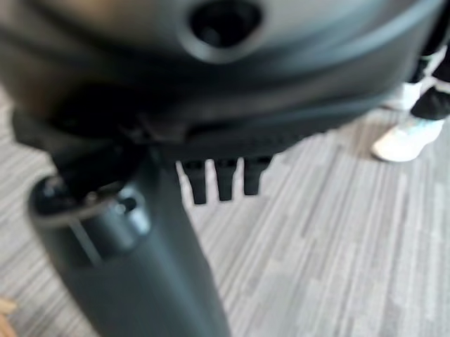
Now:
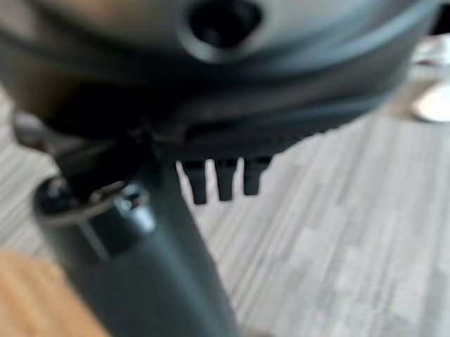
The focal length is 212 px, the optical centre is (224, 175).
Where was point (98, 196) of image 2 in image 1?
on the gripper
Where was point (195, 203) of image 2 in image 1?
on the gripper
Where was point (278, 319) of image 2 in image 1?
out of view
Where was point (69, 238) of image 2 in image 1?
on the gripper
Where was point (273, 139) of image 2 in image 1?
on the gripper
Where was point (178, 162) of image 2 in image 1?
on the gripper
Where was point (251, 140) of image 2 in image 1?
on the gripper
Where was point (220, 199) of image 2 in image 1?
on the gripper
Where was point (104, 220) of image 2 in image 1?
on the gripper
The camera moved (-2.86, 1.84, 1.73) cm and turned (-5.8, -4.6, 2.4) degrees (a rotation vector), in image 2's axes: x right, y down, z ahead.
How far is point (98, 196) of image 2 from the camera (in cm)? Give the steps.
In image 1: it moves with the camera, so can't triangulate
Depth ≈ 4.8 cm
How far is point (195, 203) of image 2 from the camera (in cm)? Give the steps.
In image 1: it moves with the camera, so can't triangulate
Depth ≈ 12.1 cm
